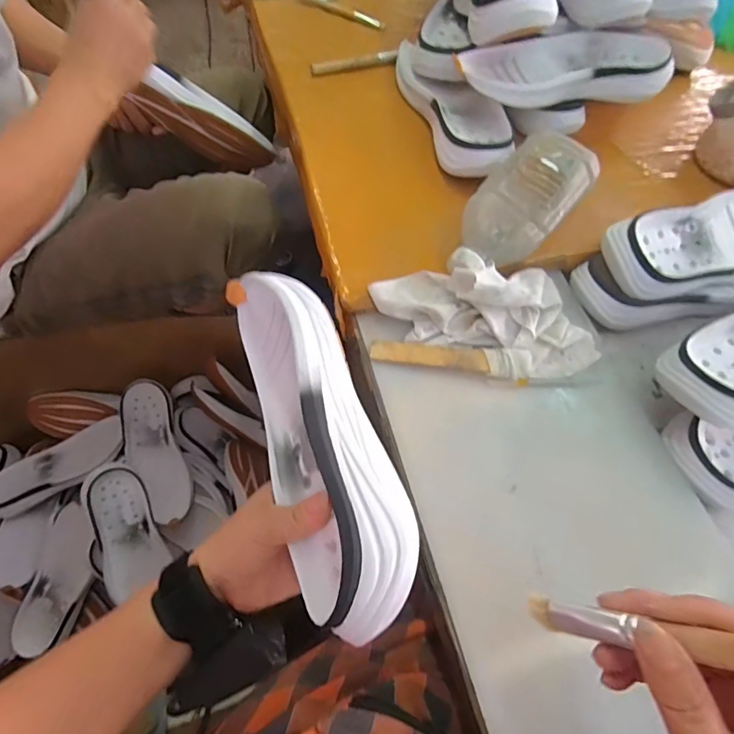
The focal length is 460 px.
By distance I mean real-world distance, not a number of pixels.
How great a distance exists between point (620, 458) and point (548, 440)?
0.231 feet

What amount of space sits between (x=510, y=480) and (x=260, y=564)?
23.4cm

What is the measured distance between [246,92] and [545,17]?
0.46 metres

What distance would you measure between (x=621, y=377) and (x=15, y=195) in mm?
657

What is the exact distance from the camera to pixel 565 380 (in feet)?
1.52

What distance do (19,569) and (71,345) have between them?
43.0 cm

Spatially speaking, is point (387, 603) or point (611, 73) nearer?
point (387, 603)

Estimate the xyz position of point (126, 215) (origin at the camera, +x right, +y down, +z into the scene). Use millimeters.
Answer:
(-327, -205, 619)

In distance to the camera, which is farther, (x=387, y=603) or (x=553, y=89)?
(x=553, y=89)

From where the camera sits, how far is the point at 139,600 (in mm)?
299

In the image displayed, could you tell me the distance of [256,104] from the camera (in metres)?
0.76

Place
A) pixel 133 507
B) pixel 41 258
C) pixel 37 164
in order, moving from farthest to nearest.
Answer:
1. pixel 133 507
2. pixel 41 258
3. pixel 37 164

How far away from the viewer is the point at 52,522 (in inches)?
34.62

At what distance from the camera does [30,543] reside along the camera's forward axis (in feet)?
2.85

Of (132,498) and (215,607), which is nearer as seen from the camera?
(215,607)

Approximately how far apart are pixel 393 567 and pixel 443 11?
727 millimetres

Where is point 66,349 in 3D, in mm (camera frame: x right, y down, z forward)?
(-577, -34, 877)

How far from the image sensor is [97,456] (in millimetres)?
905

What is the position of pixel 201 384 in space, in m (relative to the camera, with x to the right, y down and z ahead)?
(-0.349, 0.036, 0.965)

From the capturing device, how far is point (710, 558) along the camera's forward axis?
40.8 cm

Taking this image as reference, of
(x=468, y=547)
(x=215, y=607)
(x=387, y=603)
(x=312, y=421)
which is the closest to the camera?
(x=387, y=603)

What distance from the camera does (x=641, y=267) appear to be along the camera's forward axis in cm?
48.3

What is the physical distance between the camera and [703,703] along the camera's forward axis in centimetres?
17.9
